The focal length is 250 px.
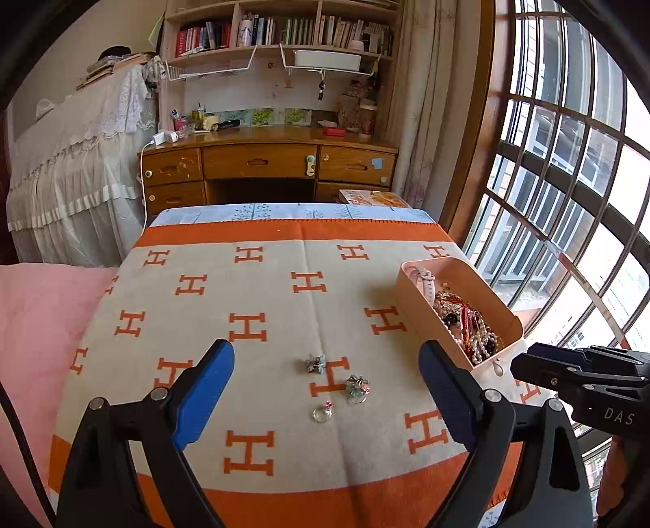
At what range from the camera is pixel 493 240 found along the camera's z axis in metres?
0.760

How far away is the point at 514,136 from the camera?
60.0cm

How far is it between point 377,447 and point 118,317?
36.2 centimetres

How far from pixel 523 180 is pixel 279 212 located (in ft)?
2.538

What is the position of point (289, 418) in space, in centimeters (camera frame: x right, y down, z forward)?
(-3.2, 13.6, 20.7)

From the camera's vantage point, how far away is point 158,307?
28.9cm

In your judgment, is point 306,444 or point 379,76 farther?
point 379,76

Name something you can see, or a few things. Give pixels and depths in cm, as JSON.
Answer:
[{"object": "pink stone", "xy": [322, 412], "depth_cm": 21.5}]

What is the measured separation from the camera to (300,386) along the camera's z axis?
236mm

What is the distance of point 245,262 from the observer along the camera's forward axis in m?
0.377

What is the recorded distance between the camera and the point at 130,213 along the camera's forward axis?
0.928 meters

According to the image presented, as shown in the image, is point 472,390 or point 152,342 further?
point 152,342

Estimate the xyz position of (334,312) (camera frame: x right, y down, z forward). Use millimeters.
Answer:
(14, 48, 315)

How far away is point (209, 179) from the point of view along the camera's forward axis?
963 mm

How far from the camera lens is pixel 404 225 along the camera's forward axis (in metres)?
0.518

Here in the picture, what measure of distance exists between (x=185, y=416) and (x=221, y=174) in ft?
3.537

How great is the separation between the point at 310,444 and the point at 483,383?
21.4 cm
